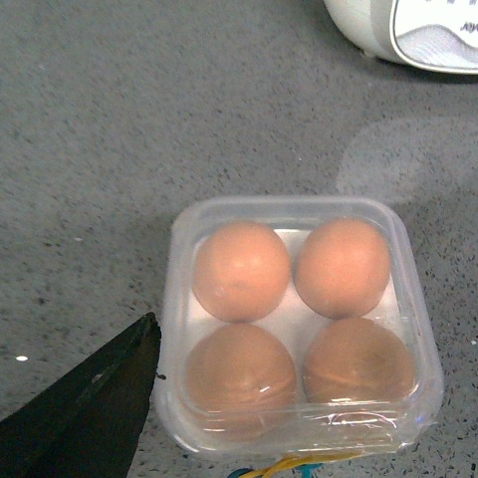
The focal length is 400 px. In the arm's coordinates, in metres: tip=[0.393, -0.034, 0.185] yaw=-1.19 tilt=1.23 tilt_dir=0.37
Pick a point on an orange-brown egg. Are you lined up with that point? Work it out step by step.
Orange-brown egg: at (241, 264)
Going straight down, the gripper lands at: (303, 393)
Gap right in the image: about -0.024 m
Gap up in the image: about 0.040 m
Image right, in the arm's axes = (cos(yaw), sin(yaw)) = (cos(-1.19), sin(-1.19)) = (0.372, -0.928)
Image up, in the arm's axes = (-sin(yaw), cos(yaw)) = (0.928, 0.372)
Move = gap right * image right + gap up * image up = -0.024 * (0.372, -0.928) + 0.040 * (0.928, 0.372) = (0.028, 0.037) m
New position = tip + move = (0.393, -0.034) + (0.028, 0.037) = (0.421, 0.003) m
Length of the move = sqrt(0.028^2 + 0.037^2) = 0.046 m
Lined up (within 0.02 m)? 0.046 >= 0.02, so no
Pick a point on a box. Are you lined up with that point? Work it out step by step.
Box: at (369, 427)
Going straight down, the gripper lands at: (303, 393)
Gap right in the image: about 0.021 m
Gap up in the image: about -0.012 m
Image right, in the arm's axes = (cos(yaw), sin(yaw)) = (cos(-1.19), sin(-1.19)) = (0.372, -0.928)
Image up, in the arm's axes = (-sin(yaw), cos(yaw)) = (0.928, 0.372)
Move = gap right * image right + gap up * image up = 0.021 * (0.372, -0.928) + (-0.012) * (0.928, 0.372) = (-0.003, -0.024) m
New position = tip + move = (0.393, -0.034) + (-0.003, -0.024) = (0.390, -0.058) m
Length of the move = sqrt((-0.003)^2 + (-0.024)^2) = 0.024 m
Lined up (within 0.02 m)? 0.024 >= 0.02, so no
